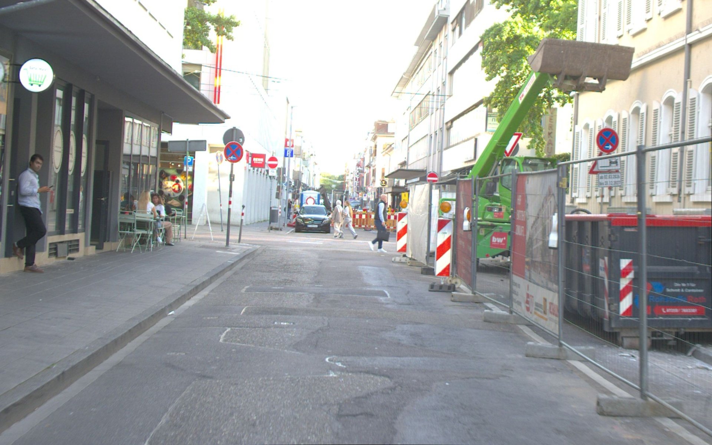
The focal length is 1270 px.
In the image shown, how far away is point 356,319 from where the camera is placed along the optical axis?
16.1 meters

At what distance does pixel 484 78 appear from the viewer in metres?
64.5

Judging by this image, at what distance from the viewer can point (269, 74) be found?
235 ft

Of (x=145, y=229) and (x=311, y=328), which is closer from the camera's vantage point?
(x=311, y=328)

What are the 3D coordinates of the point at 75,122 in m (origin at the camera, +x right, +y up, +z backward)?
(-4.91, 1.68, -22.44)

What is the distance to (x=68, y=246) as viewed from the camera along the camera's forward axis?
22295 millimetres

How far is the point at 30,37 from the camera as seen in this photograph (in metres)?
18.7

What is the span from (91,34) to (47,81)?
40.8 inches

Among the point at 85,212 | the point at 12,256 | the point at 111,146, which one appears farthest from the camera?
the point at 111,146

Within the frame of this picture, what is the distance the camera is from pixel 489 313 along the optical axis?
18.6 metres

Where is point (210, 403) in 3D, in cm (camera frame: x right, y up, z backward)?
(-107, -138, -954)

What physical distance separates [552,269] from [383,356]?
8.39ft

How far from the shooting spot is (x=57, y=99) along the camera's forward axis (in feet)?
69.4

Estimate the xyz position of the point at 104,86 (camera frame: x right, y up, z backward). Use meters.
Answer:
(-4.85, 2.54, -24.76)

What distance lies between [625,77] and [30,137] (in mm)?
14367

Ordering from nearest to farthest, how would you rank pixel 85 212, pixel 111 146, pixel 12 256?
pixel 12 256 → pixel 85 212 → pixel 111 146

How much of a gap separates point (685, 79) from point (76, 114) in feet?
40.1

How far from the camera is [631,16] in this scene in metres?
31.1

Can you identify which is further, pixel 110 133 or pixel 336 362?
pixel 110 133

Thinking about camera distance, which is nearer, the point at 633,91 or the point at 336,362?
the point at 336,362

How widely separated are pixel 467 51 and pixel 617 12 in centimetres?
4136

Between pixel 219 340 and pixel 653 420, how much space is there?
547 cm

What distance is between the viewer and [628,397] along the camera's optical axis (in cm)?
1081
